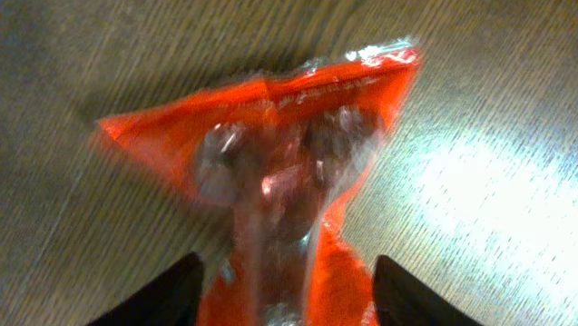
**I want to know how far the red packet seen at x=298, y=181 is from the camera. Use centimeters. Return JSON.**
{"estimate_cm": 13.6}

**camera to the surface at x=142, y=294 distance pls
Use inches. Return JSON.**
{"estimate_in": 2.6}

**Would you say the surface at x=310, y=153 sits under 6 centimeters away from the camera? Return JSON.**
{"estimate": false}

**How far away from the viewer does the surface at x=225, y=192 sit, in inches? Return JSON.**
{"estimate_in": 5.4}

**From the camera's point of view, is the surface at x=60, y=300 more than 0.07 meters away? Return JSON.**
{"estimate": true}

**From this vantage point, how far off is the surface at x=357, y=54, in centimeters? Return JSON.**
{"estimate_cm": 13.9}

